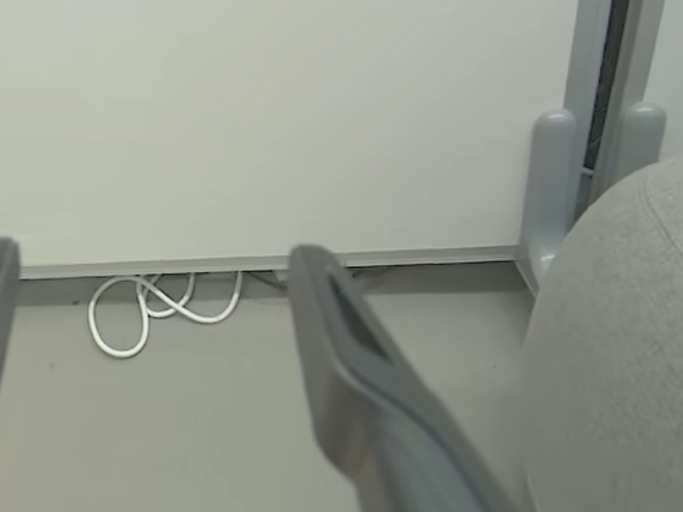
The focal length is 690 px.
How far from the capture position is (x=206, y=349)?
0.814 meters

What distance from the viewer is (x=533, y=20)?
694 millimetres

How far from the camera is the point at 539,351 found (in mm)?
505

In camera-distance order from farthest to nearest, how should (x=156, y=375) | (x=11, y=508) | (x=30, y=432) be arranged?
1. (x=156, y=375)
2. (x=30, y=432)
3. (x=11, y=508)

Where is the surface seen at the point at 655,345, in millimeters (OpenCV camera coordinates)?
(145, 42, 372)

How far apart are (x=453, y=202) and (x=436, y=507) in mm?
748

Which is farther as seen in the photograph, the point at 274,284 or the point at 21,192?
the point at 274,284

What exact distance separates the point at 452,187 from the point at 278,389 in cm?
28.9

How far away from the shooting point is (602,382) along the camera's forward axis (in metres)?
0.407

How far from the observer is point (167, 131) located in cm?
72.5

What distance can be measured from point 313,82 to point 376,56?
6.5cm

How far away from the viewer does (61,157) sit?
28.92 inches

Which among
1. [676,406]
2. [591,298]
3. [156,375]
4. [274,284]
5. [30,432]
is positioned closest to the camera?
[676,406]

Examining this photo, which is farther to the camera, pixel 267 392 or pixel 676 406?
pixel 267 392

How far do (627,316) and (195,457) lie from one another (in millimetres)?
442

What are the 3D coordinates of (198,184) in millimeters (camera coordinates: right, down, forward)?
(-160, -81, 768)

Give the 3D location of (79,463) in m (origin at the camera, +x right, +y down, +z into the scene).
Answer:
(-0.265, 0.216, 0.673)

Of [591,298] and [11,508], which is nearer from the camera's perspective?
[591,298]

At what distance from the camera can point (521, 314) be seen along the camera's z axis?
2.841ft

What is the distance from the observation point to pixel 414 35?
2.264ft

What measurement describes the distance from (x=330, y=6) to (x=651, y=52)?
30.3 cm

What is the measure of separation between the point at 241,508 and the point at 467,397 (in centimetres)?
26.4

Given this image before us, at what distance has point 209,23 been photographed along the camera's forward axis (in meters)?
0.662
